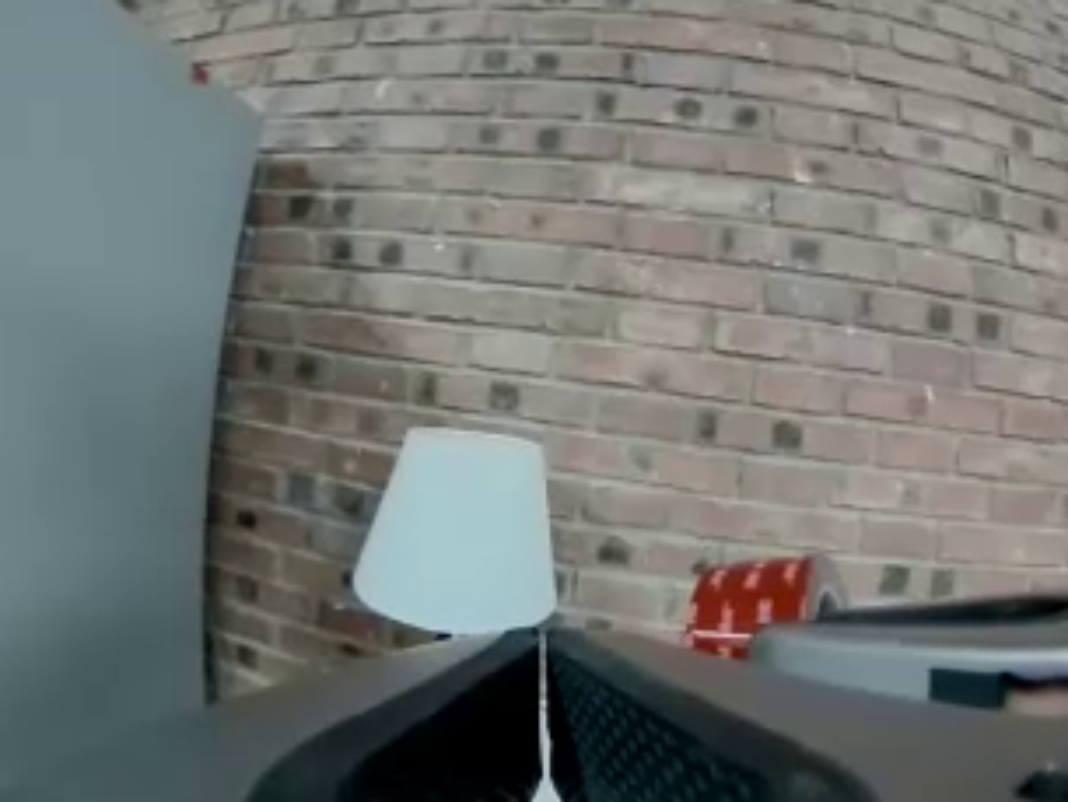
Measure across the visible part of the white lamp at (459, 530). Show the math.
True span: about 17.2 cm
Edges: (372, 530), (548, 530)
Span in pixels = 548 - 372 = 176 px
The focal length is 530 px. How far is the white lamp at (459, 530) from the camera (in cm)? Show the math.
Depth = focal length * true span / span in pixels = 530 * 17.2 / 176 = 51.8 cm
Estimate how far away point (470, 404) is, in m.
0.68
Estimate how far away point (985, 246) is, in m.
0.60
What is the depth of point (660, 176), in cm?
65.9
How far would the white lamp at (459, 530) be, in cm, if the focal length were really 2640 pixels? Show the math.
Depth = focal length * true span / span in pixels = 2640 * 17.2 / 176 = 258.0 cm
